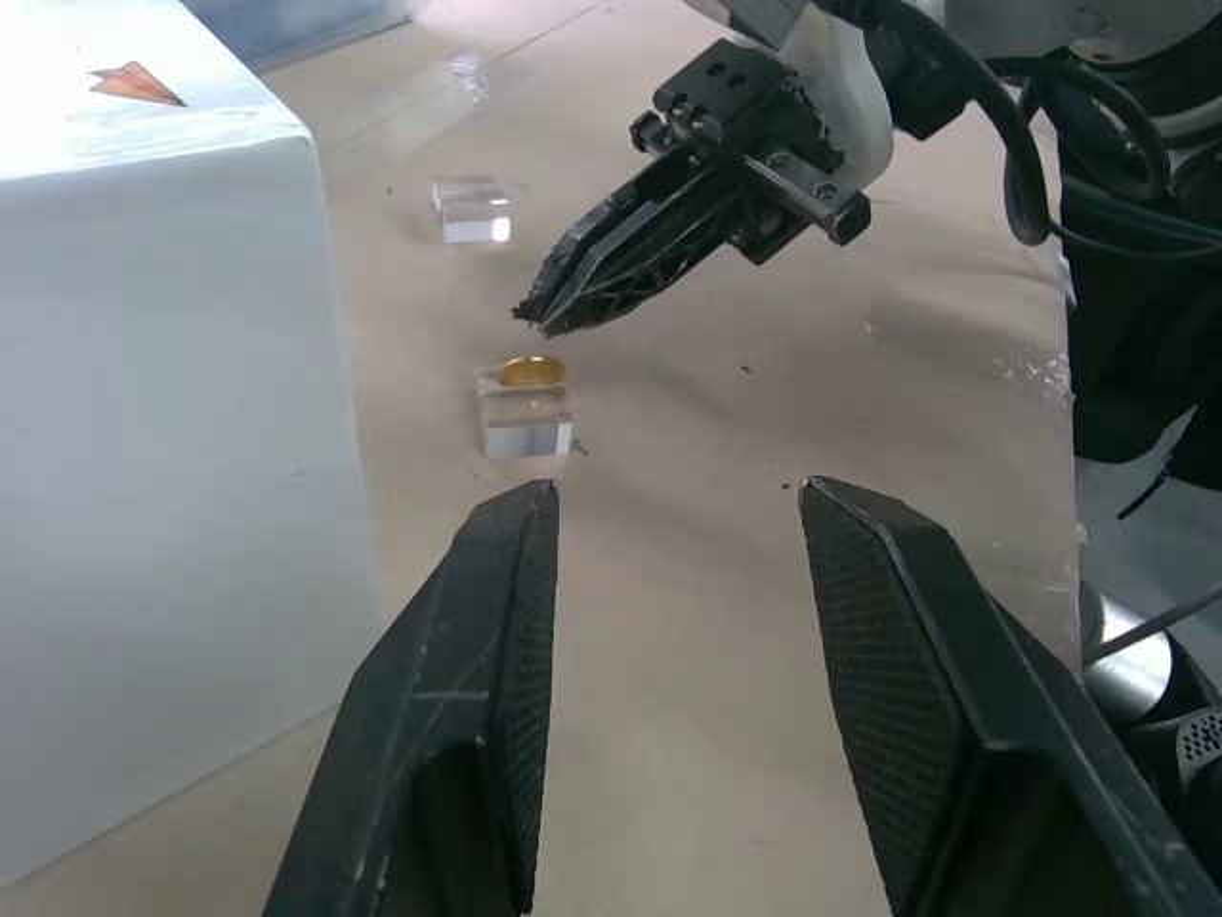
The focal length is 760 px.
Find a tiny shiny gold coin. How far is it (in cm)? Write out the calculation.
Location: (524, 371)
Edge pixels: (496, 373), (565, 368)
Size in the image = √((565 − 496)² + (373 − 368)²) = 69 px
True size ≈ 2.2 cm
Distance = focal length × true size ÷ size in the image = 760 × 2.2 ÷ 69 = 24.2 cm
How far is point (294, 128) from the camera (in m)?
0.098
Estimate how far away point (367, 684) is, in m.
0.065
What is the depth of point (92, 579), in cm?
11.8
